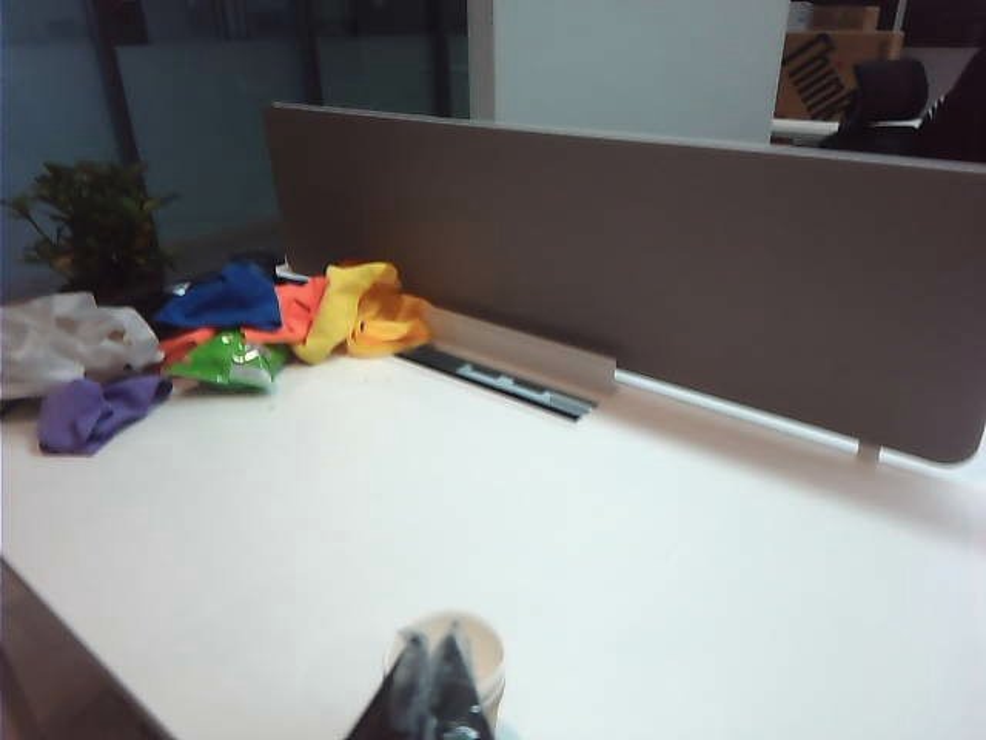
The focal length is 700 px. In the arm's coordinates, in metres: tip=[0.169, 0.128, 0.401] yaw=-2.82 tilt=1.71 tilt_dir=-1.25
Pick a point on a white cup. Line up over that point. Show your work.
White cup: pixel (484, 646)
Spot straight below the gripper: below the image
Offset right in the image ≈ -0.007 m
Offset up in the image ≈ 0.269 m
Image right, in the arm's axes = (cos(yaw), sin(yaw)) = (cos(-2.82), sin(-2.82)) = (-0.949, -0.316)
Image up, in the arm's axes = (-sin(yaw), cos(yaw)) = (0.316, -0.949)
Move = offset right * image right + offset up * image up = -0.007 * (-0.949, -0.316) + 0.269 * (0.316, -0.949) = (0.092, -0.253) m
New position = tip + move = (0.169, 0.128) + (0.092, -0.253) = (0.261, -0.125) m
Length of the move = sqrt(0.092^2 + (-0.253)^2) = 0.269 m
Already lined up (within 0.02 m)? 0.269 >= 0.02, so no
